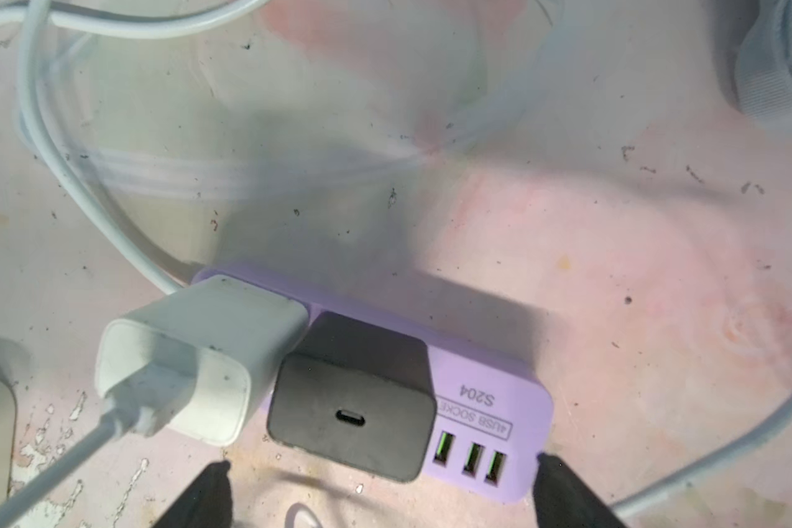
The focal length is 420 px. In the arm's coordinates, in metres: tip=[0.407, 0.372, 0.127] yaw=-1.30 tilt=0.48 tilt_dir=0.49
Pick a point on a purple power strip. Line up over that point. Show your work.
Purple power strip: pixel (480, 420)
Spot straight below the gripper: (385, 423)
Offset right in the image ≈ 0.034 m
Offset up in the image ≈ -0.019 m
Image right, in the arm's axes = (cos(yaw), sin(yaw)) = (cos(-1.30), sin(-1.30)) = (0.267, -0.964)
Image up, in the arm's axes = (-sin(yaw), cos(yaw)) = (0.964, 0.267)
Move = offset right · image right + offset up · image up = 0.034 · (0.267, -0.964) + (-0.019) · (0.964, 0.267) = (-0.009, -0.038) m
Goal = tip + move = (0.407, 0.372) + (-0.009, -0.038) = (0.398, 0.334) m
Distance to move = √((-0.009)² + (-0.038)²) = 0.039 m
Lined up to begin with (within 0.02 m)? 0.039 ≥ 0.02, so no
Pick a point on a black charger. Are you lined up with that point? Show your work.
Black charger: pixel (353, 407)
Spot straight below the gripper: (385, 423)
Offset right in the image ≈ -0.009 m
Offset up in the image ≈ 0.004 m
Image right, in the arm's axes = (cos(yaw), sin(yaw)) = (cos(-1.30), sin(-1.30)) = (0.267, -0.964)
Image up, in the arm's axes = (-sin(yaw), cos(yaw)) = (0.964, 0.267)
Move = offset right · image right + offset up · image up = -0.009 · (0.267, -0.964) + 0.004 · (0.964, 0.267) = (0.001, 0.010) m
Goal = tip + move = (0.407, 0.372) + (0.001, 0.010) = (0.408, 0.382) m
Distance to move = √(0.001² + 0.010²) = 0.010 m
Lined up (within 0.02 m)? 0.010 < 0.02, so yes
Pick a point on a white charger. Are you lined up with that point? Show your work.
White charger: pixel (190, 367)
Spot straight below the gripper: (385, 423)
Offset right in the image ≈ -0.055 m
Offset up in the image ≈ 0.015 m
Image right, in the arm's axes = (cos(yaw), sin(yaw)) = (cos(-1.30), sin(-1.30)) = (0.267, -0.964)
Image up, in the arm's axes = (-sin(yaw), cos(yaw)) = (0.964, 0.267)
Move = offset right · image right + offset up · image up = -0.055 · (0.267, -0.964) + 0.015 · (0.964, 0.267) = (0.000, 0.057) m
Goal = tip + move = (0.407, 0.372) + (0.000, 0.057) = (0.407, 0.429) m
Distance to move = √(0.000² + 0.057²) = 0.057 m
Lined up (within 0.02 m)? 0.057 ≥ 0.02, so no
